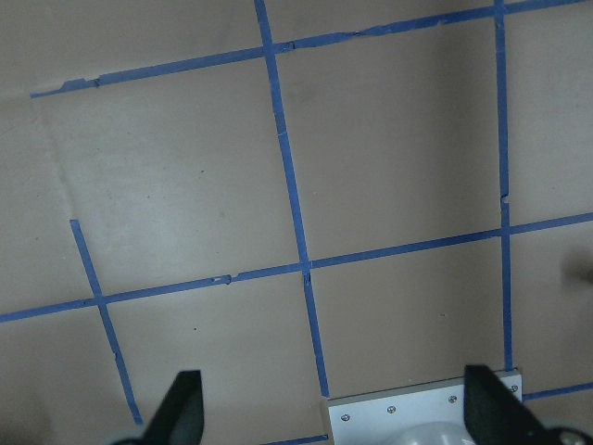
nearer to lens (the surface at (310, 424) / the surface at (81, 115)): the surface at (81, 115)
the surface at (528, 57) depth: 0.45 m
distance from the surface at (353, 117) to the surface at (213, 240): 0.21 m
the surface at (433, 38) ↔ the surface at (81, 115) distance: 0.37 m
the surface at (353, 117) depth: 0.46 m
